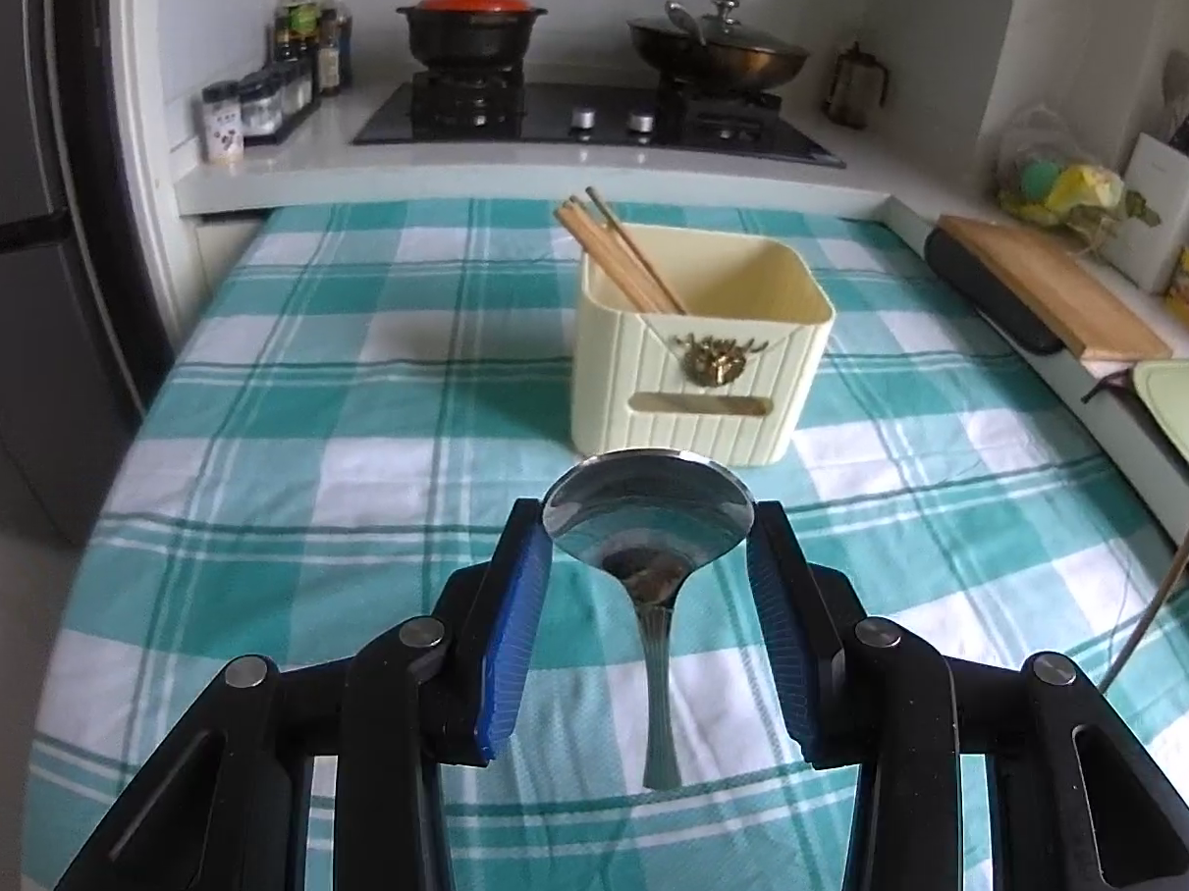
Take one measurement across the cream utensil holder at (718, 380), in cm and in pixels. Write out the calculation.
True size ~ 15.5 cm
Opposite edges: (576, 337), (820, 355)
Size in pixels = sqrt((820 - 576)**2 + (355 - 337)**2) = 245 px
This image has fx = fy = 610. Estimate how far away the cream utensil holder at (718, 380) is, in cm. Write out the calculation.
Depth = focal length * true size / size in pixels = 610 * 15.5 / 245 = 38.6 cm
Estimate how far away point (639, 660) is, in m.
0.30
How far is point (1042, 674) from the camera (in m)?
0.06
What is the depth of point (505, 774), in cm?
23.9
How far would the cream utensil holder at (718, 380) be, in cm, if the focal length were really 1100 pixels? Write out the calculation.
Depth = focal length * true size / size in pixels = 1100 * 15.5 / 245 = 69.6 cm
